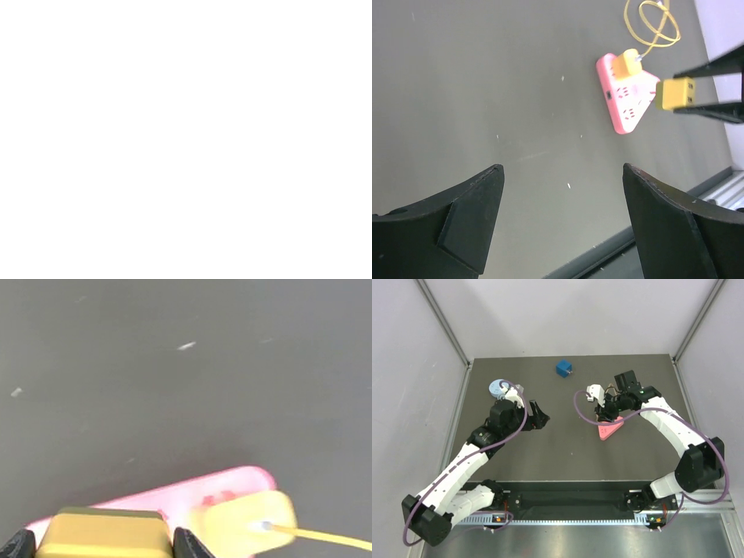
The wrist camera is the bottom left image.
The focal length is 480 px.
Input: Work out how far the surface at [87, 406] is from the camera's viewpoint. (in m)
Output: 0.286 meters, roughly.
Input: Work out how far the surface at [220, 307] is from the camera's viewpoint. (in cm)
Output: Its depth is about 30.8 centimeters.
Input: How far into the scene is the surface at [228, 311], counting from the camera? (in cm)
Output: About 30.9 centimeters.
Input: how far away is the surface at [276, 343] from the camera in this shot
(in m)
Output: Looks like 0.318 meters.
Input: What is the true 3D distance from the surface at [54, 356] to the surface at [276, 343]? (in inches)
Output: Around 5.4 inches.
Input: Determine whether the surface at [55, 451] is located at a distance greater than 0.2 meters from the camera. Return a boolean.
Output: true
